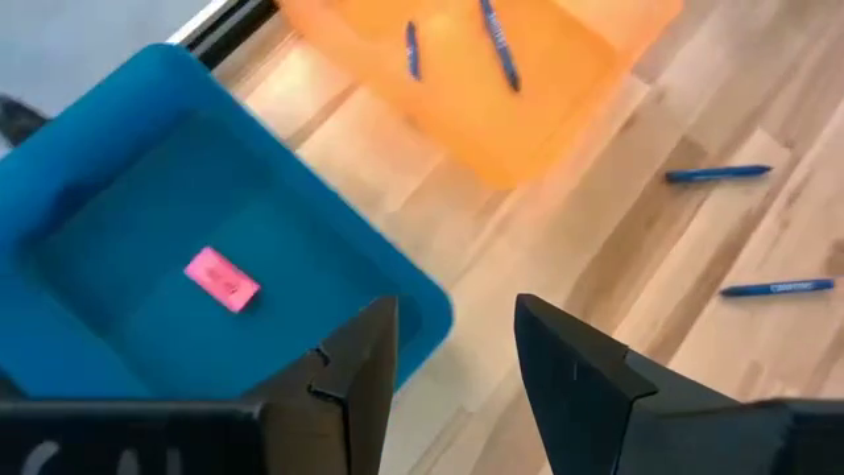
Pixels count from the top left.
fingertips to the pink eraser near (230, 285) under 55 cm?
yes
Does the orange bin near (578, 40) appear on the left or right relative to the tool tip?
right
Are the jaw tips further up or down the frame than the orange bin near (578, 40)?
down
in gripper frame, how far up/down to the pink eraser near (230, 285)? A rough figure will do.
down 7 cm
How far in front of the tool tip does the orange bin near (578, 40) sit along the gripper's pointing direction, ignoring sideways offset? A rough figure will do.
30 cm
